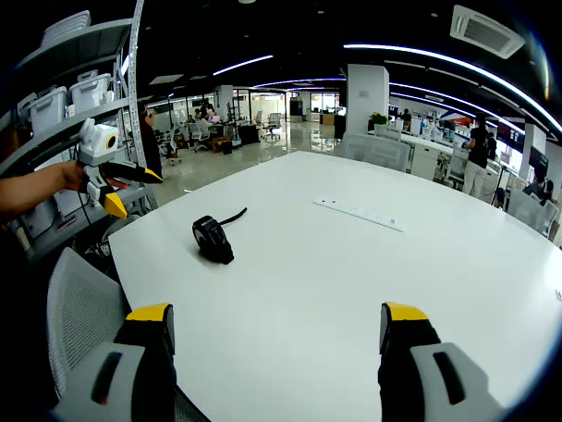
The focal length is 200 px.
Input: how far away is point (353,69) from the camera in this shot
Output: 13.4 ft
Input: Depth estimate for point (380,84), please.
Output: 12.6 ft
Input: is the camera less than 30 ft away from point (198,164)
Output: yes
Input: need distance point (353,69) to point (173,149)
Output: 16.8 ft
